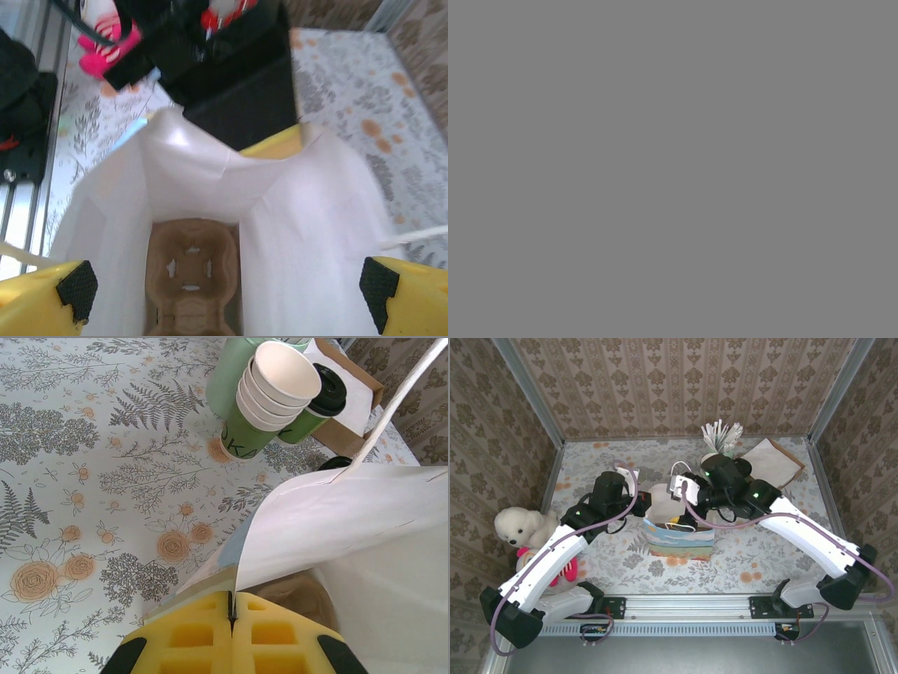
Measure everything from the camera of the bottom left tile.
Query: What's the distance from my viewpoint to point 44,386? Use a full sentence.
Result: From where the picture was taken, point 44,386 is about 36.7 centimeters away.
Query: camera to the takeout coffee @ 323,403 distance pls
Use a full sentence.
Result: Looking through the camera, the takeout coffee @ 323,403 is about 38.2 centimeters away.
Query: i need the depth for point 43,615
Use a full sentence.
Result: Relative to the camera, point 43,615 sits at a depth of 26.8 centimeters.
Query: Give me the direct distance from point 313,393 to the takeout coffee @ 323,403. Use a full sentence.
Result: The 3D distance between point 313,393 and the takeout coffee @ 323,403 comes to 8.0 centimeters.
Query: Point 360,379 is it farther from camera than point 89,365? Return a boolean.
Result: True
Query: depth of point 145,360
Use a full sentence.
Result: Relative to the camera, point 145,360 sits at a depth of 45.1 centimeters.
